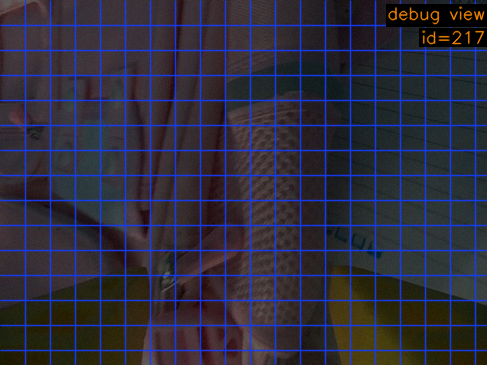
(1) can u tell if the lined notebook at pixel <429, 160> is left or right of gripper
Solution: Right.
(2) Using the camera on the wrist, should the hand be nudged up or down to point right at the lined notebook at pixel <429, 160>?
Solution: Up.
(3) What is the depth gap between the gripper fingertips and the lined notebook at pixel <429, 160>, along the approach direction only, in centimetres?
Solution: 4.6 cm.
